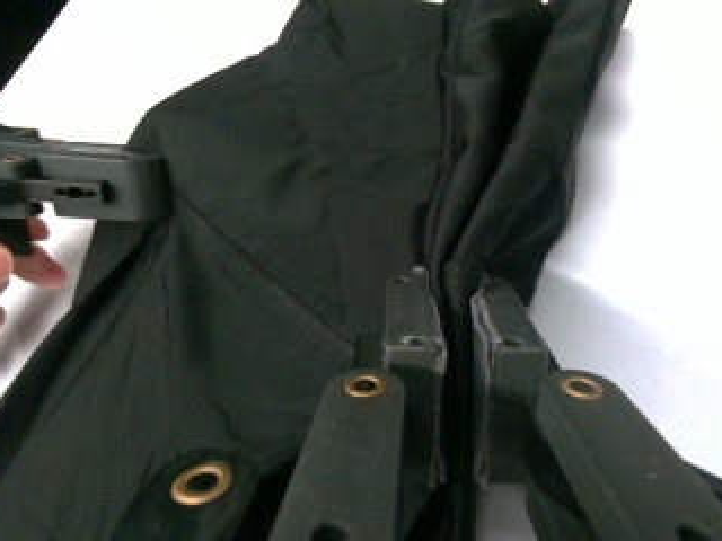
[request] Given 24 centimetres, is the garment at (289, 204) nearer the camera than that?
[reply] Yep.
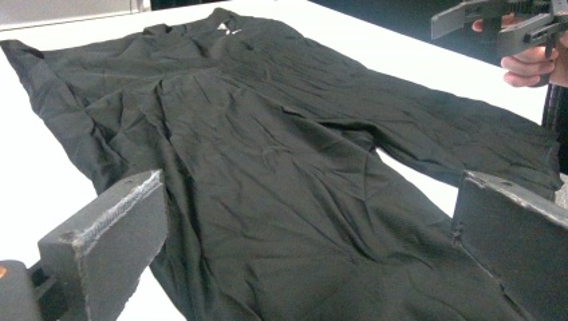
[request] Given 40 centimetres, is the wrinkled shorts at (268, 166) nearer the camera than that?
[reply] Yep.
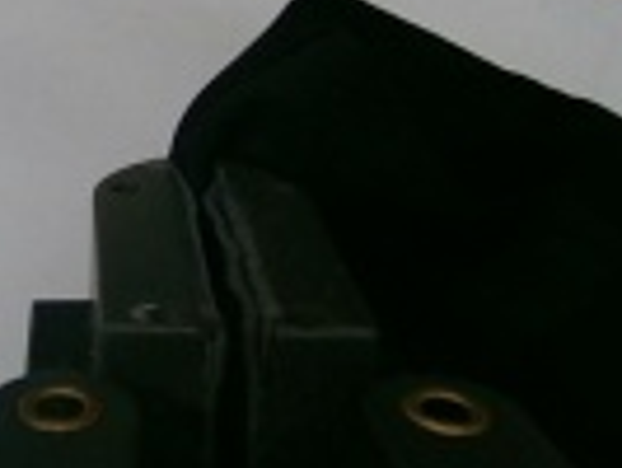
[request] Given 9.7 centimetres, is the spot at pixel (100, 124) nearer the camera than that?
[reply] Nope.
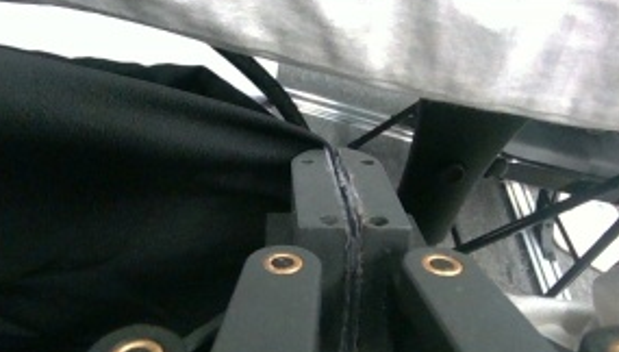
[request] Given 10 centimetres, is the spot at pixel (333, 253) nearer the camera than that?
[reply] Yep.
